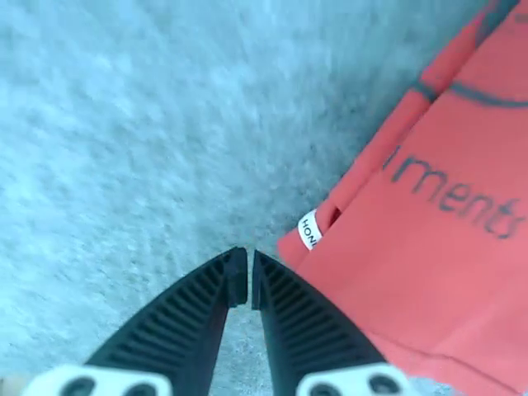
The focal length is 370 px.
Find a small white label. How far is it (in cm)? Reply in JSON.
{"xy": [307, 230], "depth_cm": 16.5}
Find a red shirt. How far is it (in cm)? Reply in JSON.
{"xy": [429, 248], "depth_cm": 15.5}
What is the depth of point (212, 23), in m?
0.139
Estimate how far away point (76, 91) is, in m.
0.157
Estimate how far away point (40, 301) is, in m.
0.220
